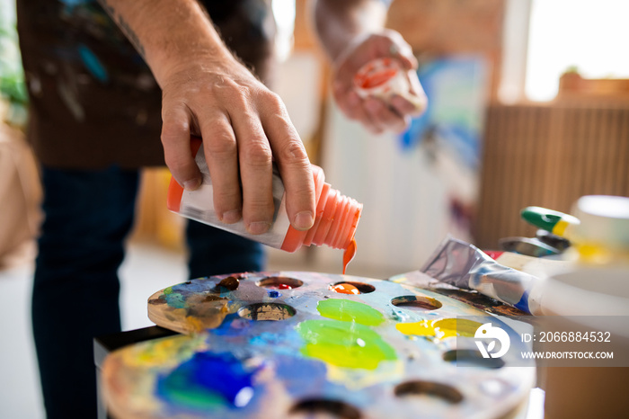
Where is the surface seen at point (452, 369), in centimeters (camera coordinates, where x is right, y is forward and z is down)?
(10, 37, 12)

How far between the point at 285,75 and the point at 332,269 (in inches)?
41.6

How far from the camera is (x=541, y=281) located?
0.48 metres

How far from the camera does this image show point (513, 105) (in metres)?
2.58

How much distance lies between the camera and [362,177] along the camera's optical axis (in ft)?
8.66

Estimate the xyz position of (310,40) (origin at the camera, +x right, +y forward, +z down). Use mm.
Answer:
(-22, 2768, -921)

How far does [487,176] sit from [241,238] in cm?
207

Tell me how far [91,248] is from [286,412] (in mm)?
640

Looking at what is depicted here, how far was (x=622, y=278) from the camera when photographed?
409 mm

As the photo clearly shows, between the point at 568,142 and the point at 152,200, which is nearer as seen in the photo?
the point at 568,142

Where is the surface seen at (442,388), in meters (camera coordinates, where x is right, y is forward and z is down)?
(0.09, 0.35, 0.12)

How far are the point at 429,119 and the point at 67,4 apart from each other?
1967 millimetres

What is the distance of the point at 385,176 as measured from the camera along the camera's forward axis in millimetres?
2615

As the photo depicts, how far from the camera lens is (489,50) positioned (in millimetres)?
2580

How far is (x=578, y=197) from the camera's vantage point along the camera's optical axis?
2.55 m

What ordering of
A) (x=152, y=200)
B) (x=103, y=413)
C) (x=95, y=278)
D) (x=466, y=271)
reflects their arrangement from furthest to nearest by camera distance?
1. (x=152, y=200)
2. (x=95, y=278)
3. (x=466, y=271)
4. (x=103, y=413)

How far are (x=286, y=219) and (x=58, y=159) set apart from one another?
56 centimetres

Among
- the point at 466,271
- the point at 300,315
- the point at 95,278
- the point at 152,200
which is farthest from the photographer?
the point at 152,200

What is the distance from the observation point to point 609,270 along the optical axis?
1.36 ft

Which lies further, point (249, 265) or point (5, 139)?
point (5, 139)

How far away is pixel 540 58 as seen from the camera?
2.65 meters

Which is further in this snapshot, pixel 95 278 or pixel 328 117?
pixel 328 117

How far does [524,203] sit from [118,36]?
2.28m
